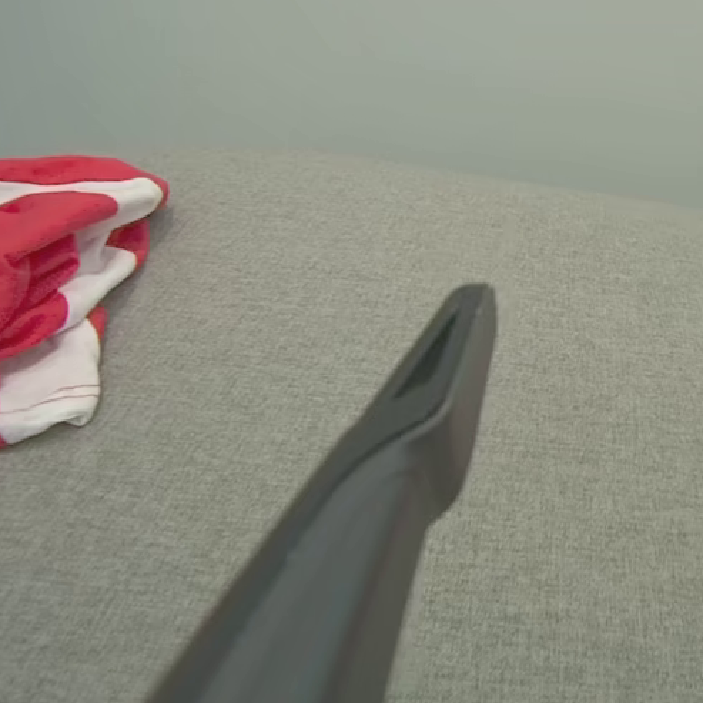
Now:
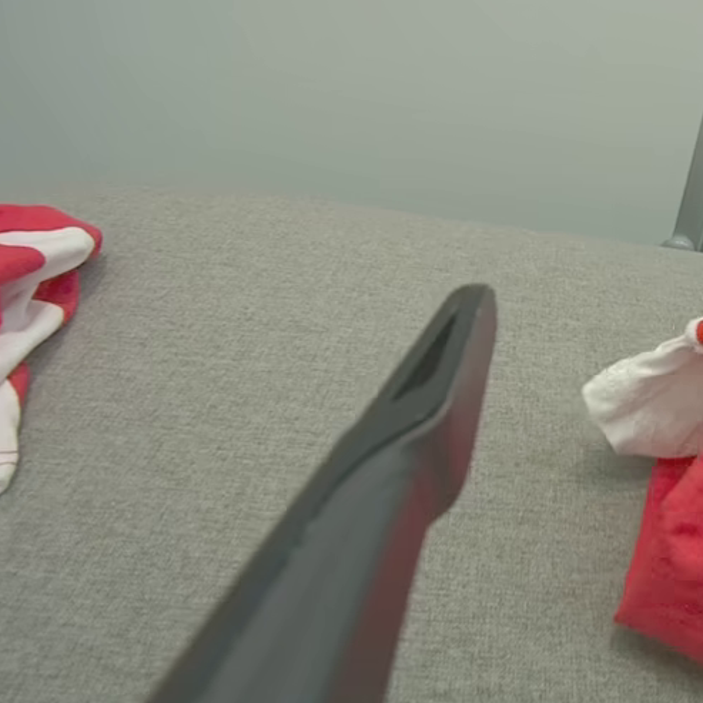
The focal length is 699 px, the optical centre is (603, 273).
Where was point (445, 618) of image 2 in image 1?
[512, 547]
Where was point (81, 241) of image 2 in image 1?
[151, 191]
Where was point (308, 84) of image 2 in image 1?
[353, 50]
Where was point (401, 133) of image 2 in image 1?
[444, 99]
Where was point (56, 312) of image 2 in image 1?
[128, 258]
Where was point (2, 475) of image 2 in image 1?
[85, 407]
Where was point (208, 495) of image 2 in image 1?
[281, 429]
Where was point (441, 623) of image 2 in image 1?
[508, 552]
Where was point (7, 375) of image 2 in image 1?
[86, 315]
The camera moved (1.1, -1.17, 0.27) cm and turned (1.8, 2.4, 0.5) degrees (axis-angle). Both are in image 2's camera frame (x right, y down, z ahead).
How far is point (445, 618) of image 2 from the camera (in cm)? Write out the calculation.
In image 1: (512, 547)
Lens distortion: small
Corrected for the turn = (512, 547) rotated by (-1.8, -2.4, -0.5) degrees = (483, 575)
Disparity in y = 575 - 618 = -43 px
Pixels from centre = 575 - 273 = 302 px
Depth = (focal length × move down - pixels from centre × move ahead) / disparity = (699 × (-1.17) - 302 × 0.27) / (-43) = (-817.83 - 81.54) / (-43) = -899.37 / (-43) = 20.9 cm
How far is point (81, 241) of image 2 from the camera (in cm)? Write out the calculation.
In image 1: (151, 191)
Lens distortion: too large to triangulate
Depth ≈ 30.1 cm
